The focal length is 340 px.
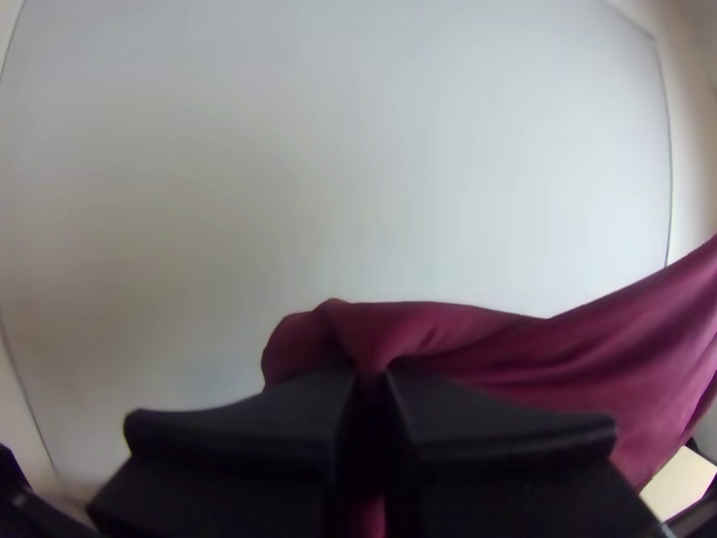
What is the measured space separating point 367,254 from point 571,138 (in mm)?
543

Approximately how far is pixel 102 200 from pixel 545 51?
35.78 inches

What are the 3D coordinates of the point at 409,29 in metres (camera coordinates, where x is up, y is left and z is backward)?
(0.424, -0.087, -0.495)

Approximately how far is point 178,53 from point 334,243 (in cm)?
40.5

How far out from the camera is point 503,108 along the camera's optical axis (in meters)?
0.574

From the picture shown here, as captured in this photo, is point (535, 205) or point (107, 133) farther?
point (535, 205)

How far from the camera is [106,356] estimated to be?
1.527 ft

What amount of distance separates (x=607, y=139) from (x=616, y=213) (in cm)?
19.5

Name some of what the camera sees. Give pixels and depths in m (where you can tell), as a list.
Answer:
- large white panel (334,169): 0.516 m
- t-shirt (652,339)

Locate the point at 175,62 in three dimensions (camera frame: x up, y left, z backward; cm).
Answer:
(31.8, 28.2, -40.3)

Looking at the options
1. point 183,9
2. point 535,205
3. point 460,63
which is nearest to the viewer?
point 183,9

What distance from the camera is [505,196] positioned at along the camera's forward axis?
0.611 meters

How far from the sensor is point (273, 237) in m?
0.512

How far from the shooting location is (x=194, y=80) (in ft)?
1.380

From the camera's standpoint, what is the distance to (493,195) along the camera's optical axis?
0.603m

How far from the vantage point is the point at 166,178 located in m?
0.444

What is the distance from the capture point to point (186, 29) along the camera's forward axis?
0.391 metres
